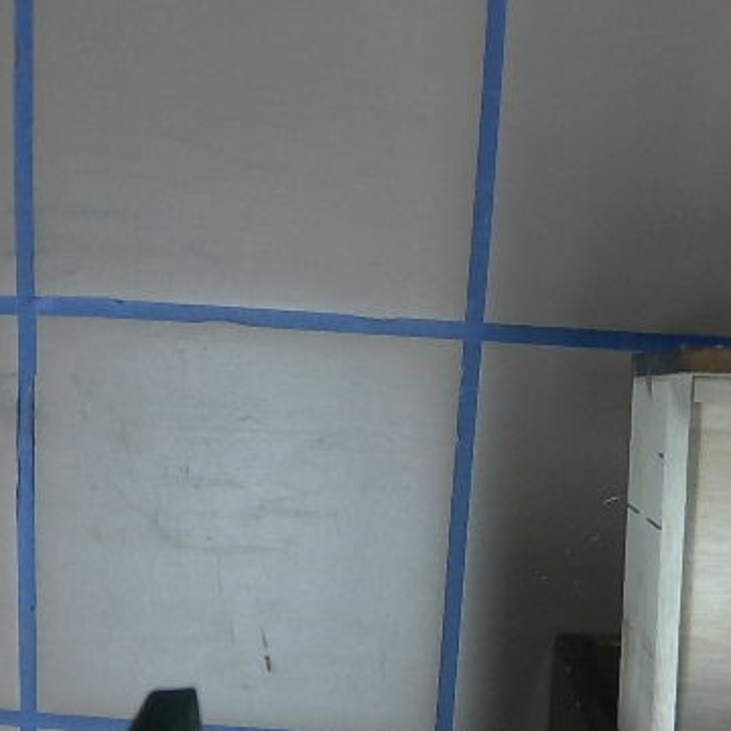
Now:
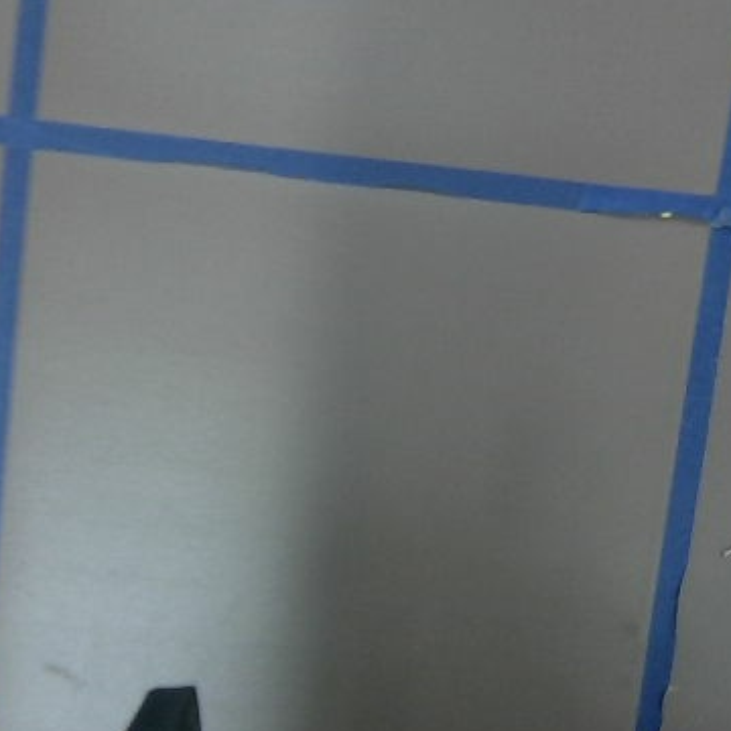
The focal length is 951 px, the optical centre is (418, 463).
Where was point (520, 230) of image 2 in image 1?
out of view
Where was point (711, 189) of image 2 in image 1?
out of view
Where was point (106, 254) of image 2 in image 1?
out of view
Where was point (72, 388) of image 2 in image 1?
[546, 23]
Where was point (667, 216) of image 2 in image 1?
out of view
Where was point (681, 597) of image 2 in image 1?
out of view
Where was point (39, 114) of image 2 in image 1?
out of view
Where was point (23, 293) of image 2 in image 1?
out of view
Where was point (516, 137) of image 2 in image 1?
out of view
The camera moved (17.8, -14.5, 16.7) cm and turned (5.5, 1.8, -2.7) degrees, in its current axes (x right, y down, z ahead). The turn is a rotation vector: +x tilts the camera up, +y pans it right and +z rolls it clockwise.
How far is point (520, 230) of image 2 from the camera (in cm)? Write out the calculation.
In image 1: out of view, so can't triangulate
Estimated depth ≈ 32.5 cm
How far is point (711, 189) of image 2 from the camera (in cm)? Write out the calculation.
In image 1: out of view, so can't triangulate
Estimated depth ≈ 32.4 cm
